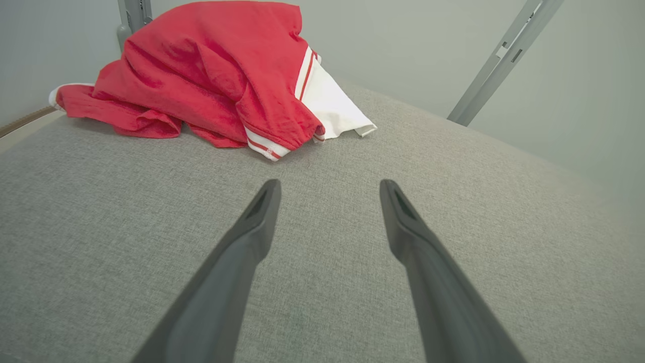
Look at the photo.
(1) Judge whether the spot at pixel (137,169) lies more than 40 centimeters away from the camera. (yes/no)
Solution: no
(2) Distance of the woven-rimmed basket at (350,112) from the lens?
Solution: not in view
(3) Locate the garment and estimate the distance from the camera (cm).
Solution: (211,75), 22.3 centimeters
